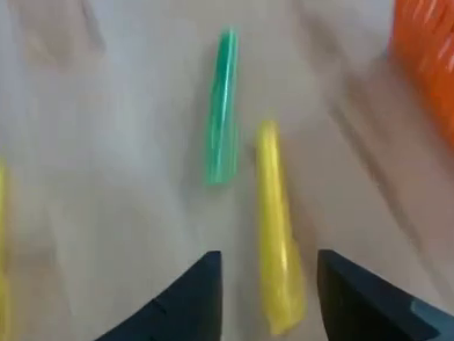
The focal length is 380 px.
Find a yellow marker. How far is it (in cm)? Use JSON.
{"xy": [283, 285], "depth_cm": 13.7}
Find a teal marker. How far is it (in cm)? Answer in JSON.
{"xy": [221, 122], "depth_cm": 16.7}
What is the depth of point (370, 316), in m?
0.073
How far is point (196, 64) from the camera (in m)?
0.186
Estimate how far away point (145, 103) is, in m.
0.178
